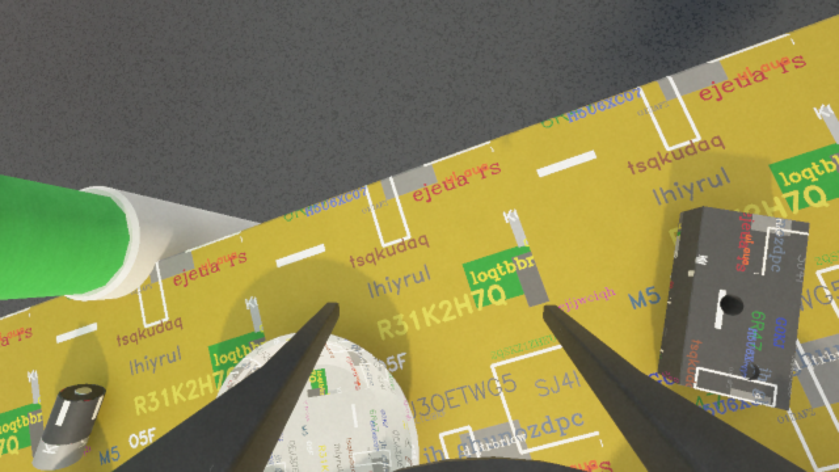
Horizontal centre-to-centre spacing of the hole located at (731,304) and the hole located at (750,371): 3.6 cm
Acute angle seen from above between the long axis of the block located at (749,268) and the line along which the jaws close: 79 degrees
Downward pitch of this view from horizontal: 80 degrees
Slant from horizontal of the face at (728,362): 0 degrees
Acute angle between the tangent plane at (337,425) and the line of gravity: 90 degrees
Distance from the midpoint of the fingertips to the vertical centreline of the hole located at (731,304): 16.0 cm
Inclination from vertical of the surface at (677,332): 0 degrees
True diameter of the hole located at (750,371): 1.0 cm
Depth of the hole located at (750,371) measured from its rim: 0.3 cm
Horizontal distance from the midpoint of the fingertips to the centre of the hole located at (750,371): 16.9 cm
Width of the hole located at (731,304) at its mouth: 1.2 cm
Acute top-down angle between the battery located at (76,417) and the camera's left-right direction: 72 degrees
